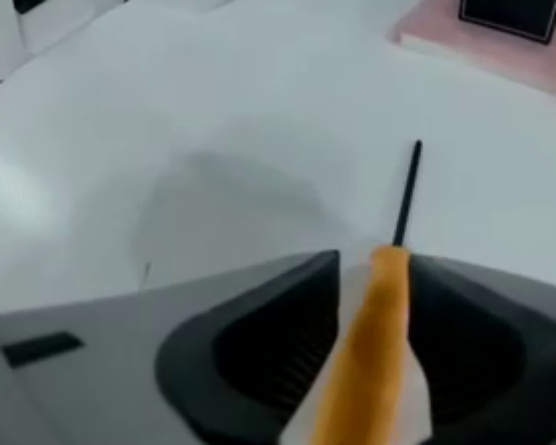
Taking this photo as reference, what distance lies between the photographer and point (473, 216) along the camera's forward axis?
134 mm

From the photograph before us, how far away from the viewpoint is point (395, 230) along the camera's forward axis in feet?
0.482

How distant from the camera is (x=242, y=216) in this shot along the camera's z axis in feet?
0.590

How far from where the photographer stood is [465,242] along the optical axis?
0.131m

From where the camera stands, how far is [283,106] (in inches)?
8.50

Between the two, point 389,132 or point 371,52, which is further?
point 371,52

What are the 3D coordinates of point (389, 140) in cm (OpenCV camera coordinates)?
(6.7, -4.8, 17.3)

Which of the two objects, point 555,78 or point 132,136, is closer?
point 555,78

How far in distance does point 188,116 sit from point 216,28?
6.36 inches

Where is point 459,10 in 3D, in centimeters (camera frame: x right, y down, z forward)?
(15.4, -18.2, 18.6)

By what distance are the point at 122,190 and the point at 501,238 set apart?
236 mm

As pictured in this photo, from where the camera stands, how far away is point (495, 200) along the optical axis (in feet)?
0.436

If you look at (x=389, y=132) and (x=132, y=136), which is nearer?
(x=389, y=132)

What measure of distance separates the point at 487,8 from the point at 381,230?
207 millimetres

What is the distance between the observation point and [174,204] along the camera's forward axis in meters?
0.199

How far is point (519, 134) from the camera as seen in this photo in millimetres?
142

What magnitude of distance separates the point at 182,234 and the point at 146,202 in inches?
1.62
